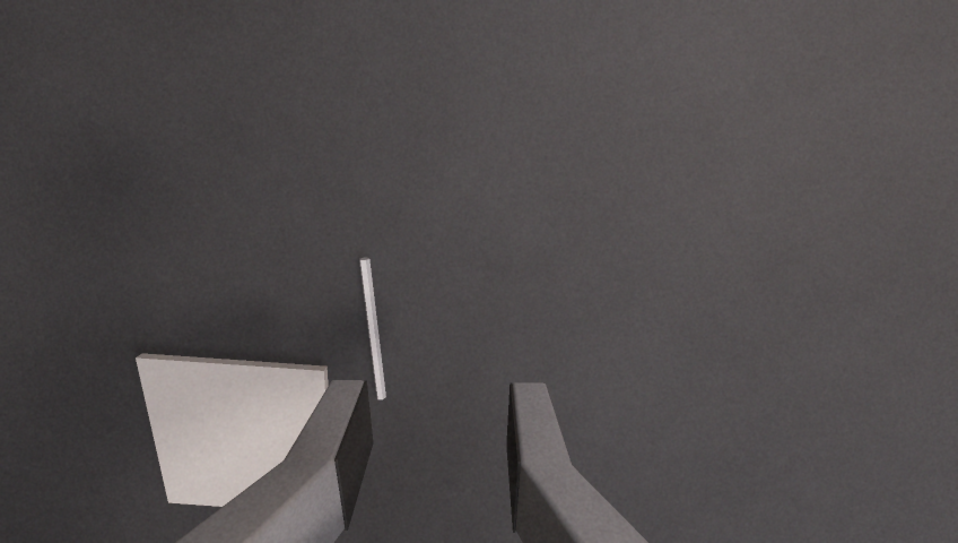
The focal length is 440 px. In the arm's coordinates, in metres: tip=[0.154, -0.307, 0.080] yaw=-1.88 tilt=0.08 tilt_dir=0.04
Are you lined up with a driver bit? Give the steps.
Driver bit: pixel (373, 327)
Going straight down, the gripper lands at: (462, 284)
Error right in the image ~ -0.045 m
Error up in the image ~ -0.023 m
Image right, in the arm's axes = (cos(yaw), sin(yaw)) = (cos(-1.88), sin(-1.88)) = (-0.304, -0.953)
Image up, in the arm's axes = (-sin(yaw), cos(yaw)) = (0.953, -0.304)
Move = error right * image right + error up * image up = -0.045 * (-0.304, -0.953) + (-0.023) * (0.953, -0.304) = (-0.008, 0.050) m
Goal = tip + move = (0.154, -0.307) + (-0.008, 0.050) = (0.146, -0.257) m
Distance to move = sqrt((-0.008)**2 + 0.050**2) = 0.051 m
Lined up (within 0.02 m)? 0.051 >= 0.02, so no
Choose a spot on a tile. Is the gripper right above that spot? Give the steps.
Tile: pixel (224, 420)
Going straight down, the gripper lands at: (462, 284)
Error right in the image ~ -0.133 m
Error up in the image ~ -0.082 m
Image right, in the arm's axes = (cos(yaw), sin(yaw)) = (cos(-1.88), sin(-1.88)) = (-0.304, -0.953)
Image up, in the arm's axes = (-sin(yaw), cos(yaw)) = (0.953, -0.304)
Move = error right * image right + error up * image up = -0.133 * (-0.304, -0.953) + (-0.082) * (0.953, -0.304) = (-0.038, 0.152) m
Goal = tip + move = (0.154, -0.307) + (-0.038, 0.152) = (0.116, -0.155) m
Distance to move = sqrt((-0.038)**2 + 0.152**2) = 0.157 m
Lined up (within 0.02 m)? 0.157 >= 0.02, so no
